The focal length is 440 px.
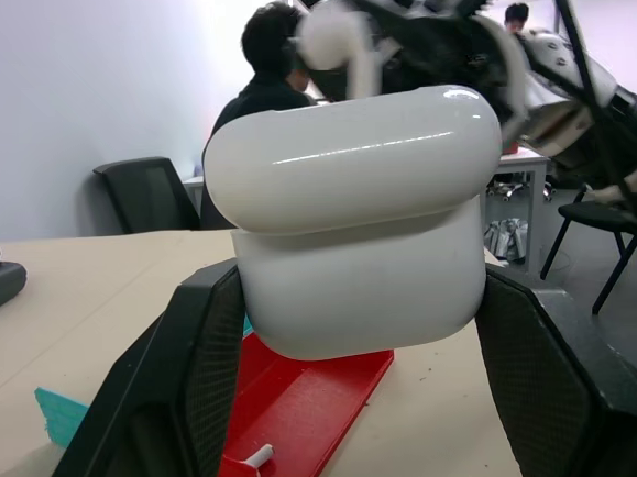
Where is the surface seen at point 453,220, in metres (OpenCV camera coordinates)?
(0.026, -0.004, 0.084)

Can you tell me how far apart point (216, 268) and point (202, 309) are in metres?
0.019

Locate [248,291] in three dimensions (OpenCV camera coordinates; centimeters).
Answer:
(-1.4, 1.1, 9.0)

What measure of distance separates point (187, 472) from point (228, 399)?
16 mm

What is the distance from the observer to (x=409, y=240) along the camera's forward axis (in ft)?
0.272

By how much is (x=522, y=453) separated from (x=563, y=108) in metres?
0.227

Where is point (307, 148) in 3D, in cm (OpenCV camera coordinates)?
(-0.2, -1.6, 7.6)

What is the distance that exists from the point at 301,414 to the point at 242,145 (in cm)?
23.1

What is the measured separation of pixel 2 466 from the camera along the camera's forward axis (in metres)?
0.252

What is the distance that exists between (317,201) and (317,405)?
9.19 inches

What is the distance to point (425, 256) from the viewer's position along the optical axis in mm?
83

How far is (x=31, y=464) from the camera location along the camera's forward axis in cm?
25.1

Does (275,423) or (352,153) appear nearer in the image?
(352,153)

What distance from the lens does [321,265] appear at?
0.275 feet

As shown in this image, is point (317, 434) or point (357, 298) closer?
point (357, 298)

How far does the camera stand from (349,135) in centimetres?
7.6

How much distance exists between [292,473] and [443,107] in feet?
0.706

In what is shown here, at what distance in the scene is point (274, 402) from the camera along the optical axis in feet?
0.928

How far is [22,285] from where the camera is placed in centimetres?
50.4

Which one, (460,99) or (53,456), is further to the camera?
(53,456)

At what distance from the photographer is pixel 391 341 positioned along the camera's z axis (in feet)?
0.288
